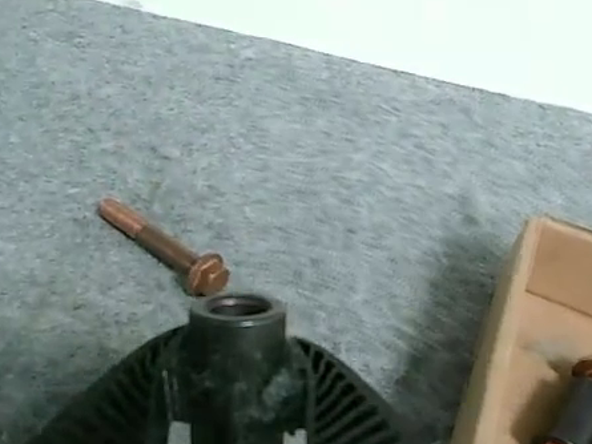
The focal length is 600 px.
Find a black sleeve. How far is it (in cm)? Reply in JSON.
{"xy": [237, 394], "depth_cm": 10.7}
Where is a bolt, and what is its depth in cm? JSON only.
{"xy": [164, 247], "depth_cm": 25.6}
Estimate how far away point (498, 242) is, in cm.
30.7
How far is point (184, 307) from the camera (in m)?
0.24
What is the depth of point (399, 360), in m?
0.24
